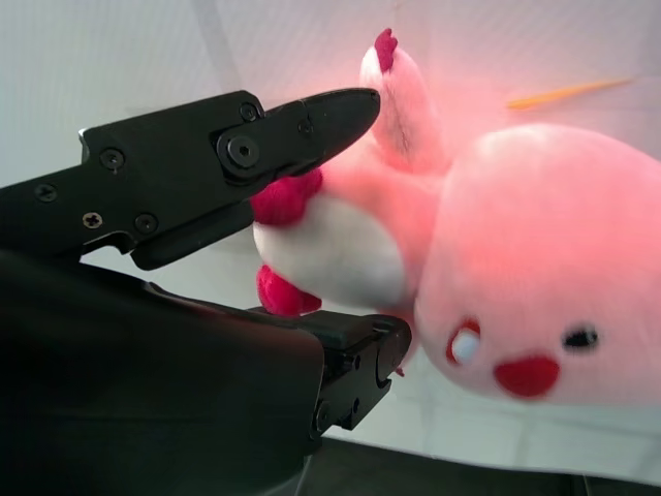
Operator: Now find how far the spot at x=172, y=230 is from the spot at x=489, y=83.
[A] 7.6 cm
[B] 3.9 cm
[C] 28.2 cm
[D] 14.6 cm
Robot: [D]
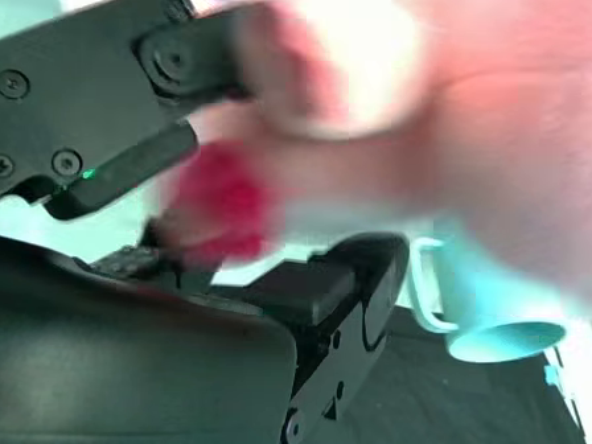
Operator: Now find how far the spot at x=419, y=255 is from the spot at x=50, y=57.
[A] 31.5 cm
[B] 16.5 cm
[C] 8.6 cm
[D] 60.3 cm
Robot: [A]
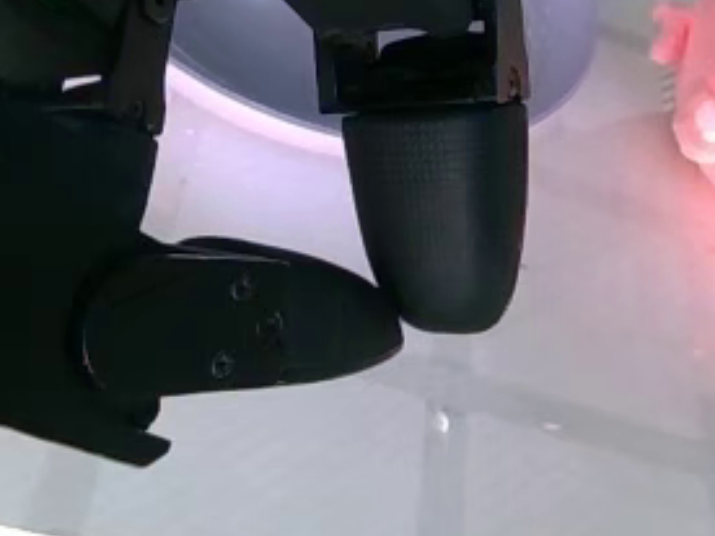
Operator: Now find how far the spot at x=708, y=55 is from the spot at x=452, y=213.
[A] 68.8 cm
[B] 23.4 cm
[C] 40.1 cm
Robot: [B]
